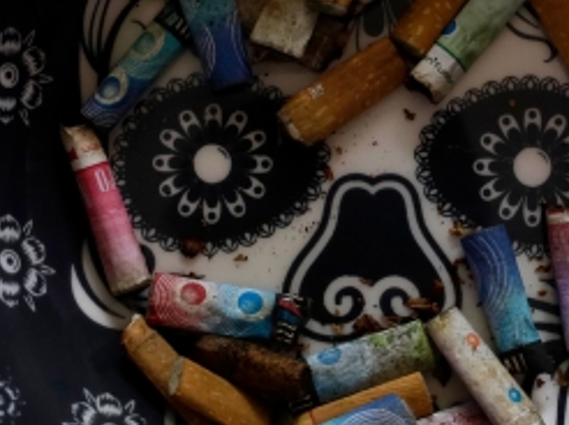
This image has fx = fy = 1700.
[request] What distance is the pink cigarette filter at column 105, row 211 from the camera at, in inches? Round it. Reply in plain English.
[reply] Along the camera's viewing axis, the pink cigarette filter at column 105, row 211 is 11 in out.
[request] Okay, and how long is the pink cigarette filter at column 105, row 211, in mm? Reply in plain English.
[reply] The estimate for the length of the pink cigarette filter at column 105, row 211 is 28 mm.
